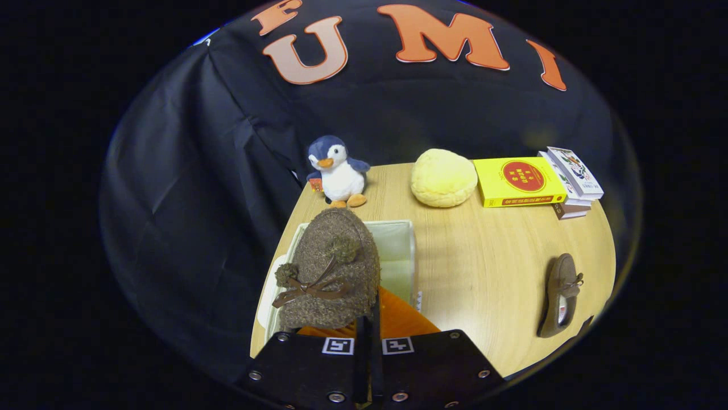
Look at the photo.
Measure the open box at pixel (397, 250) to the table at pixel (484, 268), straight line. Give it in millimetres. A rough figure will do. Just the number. 205
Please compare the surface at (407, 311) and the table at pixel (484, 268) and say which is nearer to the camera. surface at (407, 311)
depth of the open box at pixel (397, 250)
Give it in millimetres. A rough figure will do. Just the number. 316
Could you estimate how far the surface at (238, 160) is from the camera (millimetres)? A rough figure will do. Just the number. 648
